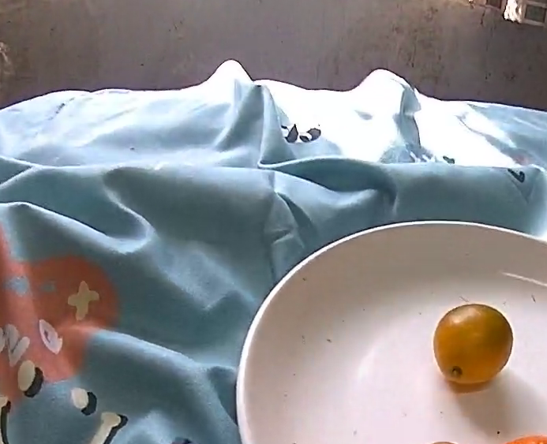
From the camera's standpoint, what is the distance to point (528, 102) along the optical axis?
3.300 ft

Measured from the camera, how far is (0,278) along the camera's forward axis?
22.4cm

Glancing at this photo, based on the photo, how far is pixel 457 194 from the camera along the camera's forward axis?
321mm

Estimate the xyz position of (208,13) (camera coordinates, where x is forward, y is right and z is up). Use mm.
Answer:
(916, -144, 422)

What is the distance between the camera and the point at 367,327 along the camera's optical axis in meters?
0.244

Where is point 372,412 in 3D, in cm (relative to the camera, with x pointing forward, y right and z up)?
(20.3, 4.3, -8.5)

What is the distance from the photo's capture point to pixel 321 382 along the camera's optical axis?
8.34 inches

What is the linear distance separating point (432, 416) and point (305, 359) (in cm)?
6.5

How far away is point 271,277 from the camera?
27.2cm

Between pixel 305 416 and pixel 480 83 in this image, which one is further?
pixel 480 83

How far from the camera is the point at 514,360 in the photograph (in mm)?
227

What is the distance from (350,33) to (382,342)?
843mm

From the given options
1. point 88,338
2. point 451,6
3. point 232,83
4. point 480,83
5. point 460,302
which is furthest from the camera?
point 480,83

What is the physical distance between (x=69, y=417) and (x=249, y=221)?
15.0 cm

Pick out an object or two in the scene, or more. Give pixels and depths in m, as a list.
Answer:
- pale blue cartoon-print cloth (118, 236): 0.265 m
- yellow-green citrus (473, 345): 0.200 m

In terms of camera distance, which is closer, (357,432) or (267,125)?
(357,432)

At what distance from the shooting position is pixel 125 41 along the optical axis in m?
0.936

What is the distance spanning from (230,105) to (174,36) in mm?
563
